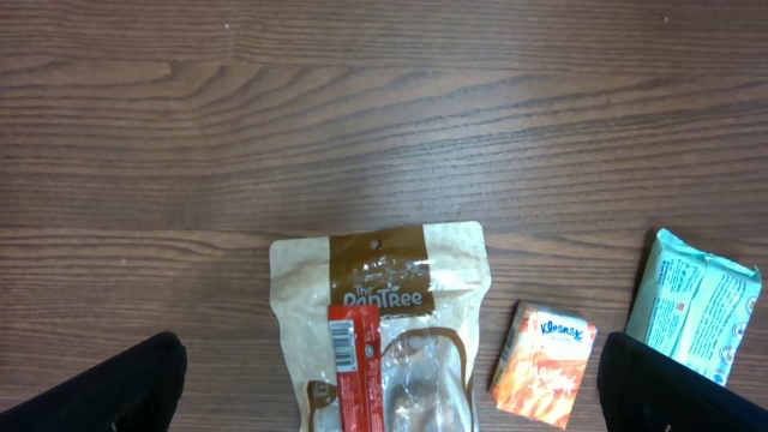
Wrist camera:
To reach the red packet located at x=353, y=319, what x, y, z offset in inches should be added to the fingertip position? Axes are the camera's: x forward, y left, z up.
(6.2, 0.8, -1.3)
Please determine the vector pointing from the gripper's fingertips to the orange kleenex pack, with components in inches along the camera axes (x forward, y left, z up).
(6.6, -4.4, -2.0)
